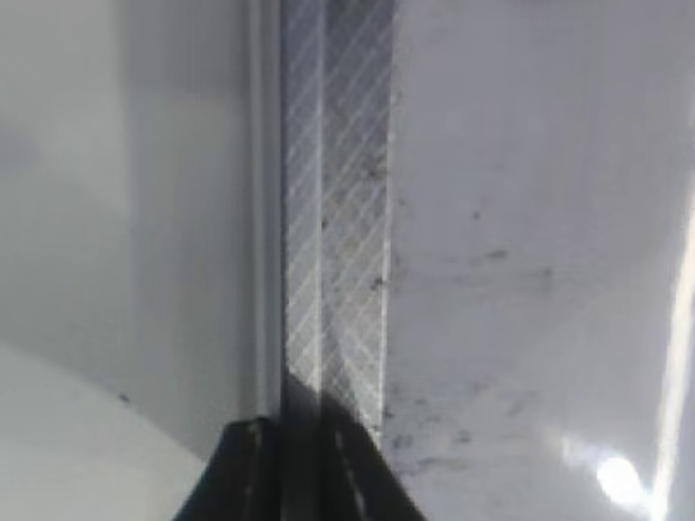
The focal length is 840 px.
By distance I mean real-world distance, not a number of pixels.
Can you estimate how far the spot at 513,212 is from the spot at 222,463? Around 61mm, point to point.
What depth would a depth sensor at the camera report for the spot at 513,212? Roughly 134mm.
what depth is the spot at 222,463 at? 101mm.
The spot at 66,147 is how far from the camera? The depth is 116mm.
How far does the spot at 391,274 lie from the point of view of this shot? I'd say 130mm.
